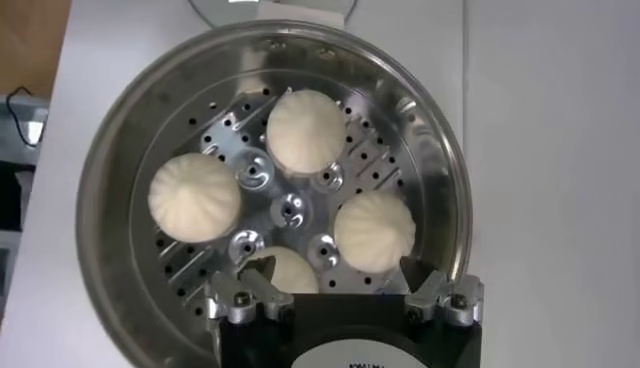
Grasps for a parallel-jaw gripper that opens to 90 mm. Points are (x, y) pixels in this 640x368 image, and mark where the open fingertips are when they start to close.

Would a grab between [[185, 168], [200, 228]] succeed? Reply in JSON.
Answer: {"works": false, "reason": "too_narrow"}

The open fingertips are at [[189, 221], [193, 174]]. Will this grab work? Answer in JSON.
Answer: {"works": false, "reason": "too_narrow"}

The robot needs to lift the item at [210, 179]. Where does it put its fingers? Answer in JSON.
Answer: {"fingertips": [[171, 244], [221, 153]]}

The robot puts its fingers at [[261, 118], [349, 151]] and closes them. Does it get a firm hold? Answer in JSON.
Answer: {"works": true}

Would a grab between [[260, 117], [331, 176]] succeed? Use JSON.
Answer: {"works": true}

